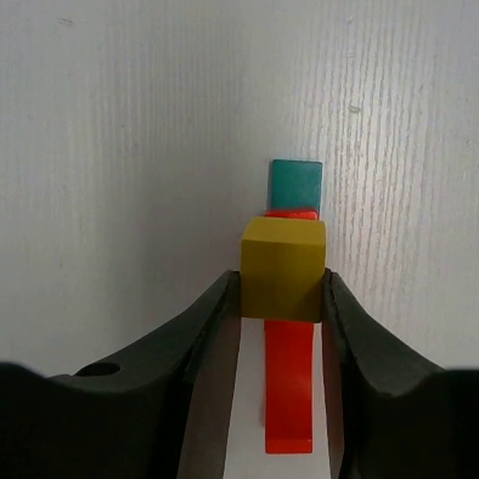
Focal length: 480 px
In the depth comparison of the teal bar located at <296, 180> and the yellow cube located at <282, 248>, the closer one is the yellow cube.
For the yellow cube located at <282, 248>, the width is 0.9 inches.
